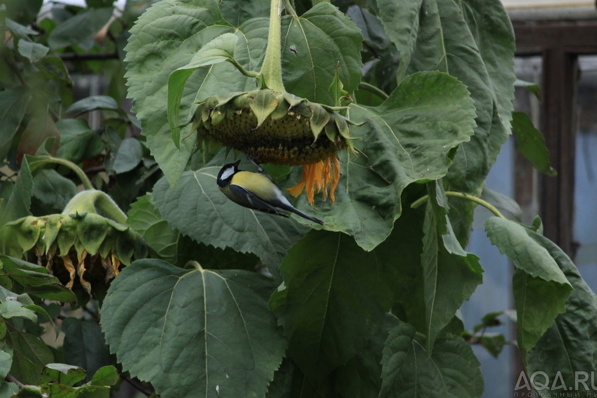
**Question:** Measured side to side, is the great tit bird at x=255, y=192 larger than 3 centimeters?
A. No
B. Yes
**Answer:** B.

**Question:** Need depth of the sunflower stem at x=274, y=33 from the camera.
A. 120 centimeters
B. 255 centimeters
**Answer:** A.

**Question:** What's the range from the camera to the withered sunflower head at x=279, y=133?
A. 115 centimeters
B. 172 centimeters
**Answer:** A.

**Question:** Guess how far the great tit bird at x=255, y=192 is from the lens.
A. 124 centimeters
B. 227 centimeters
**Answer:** A.

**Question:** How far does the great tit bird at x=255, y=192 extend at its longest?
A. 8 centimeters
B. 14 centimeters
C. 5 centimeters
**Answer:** B.

